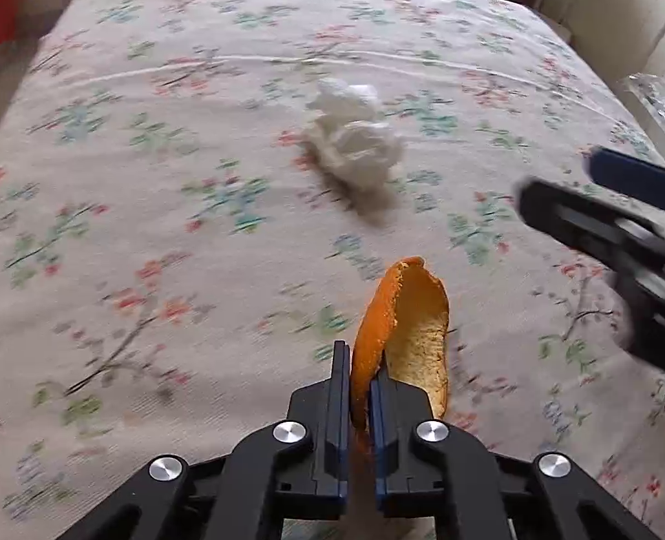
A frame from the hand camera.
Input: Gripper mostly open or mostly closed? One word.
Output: Closed
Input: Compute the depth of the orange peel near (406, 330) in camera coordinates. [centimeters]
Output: about 12.2 cm
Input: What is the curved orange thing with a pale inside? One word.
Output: Peel
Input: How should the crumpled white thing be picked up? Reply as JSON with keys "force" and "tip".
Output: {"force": "light", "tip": "Pinch it gently from the sides without catching the cloth beneath."}
